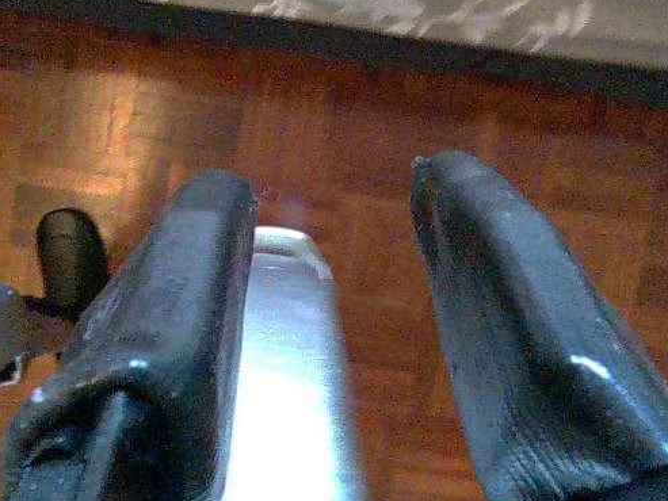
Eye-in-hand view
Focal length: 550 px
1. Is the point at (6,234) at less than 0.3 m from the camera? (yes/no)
no
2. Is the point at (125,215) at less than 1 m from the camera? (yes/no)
yes
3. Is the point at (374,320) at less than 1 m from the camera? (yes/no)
yes
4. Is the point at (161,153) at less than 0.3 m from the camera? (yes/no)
no
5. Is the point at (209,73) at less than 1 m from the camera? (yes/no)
yes
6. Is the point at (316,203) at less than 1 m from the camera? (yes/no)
yes
